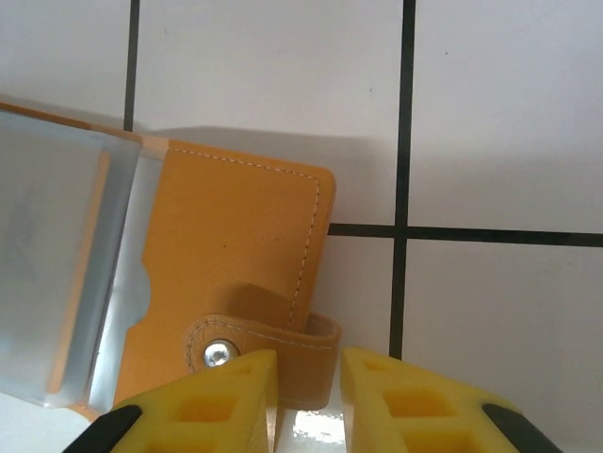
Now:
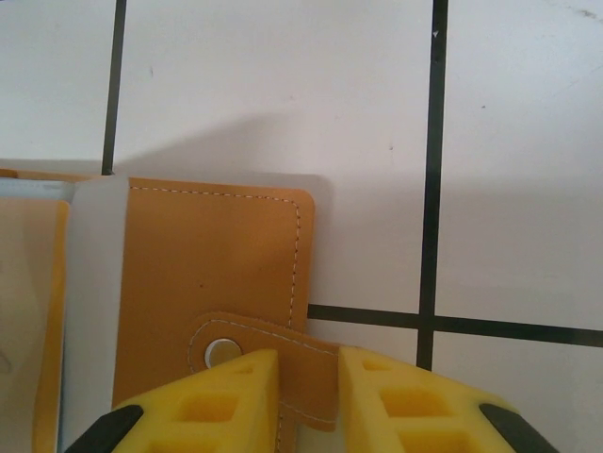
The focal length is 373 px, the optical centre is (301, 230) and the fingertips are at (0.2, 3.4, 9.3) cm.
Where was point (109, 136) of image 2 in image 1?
[129, 92]
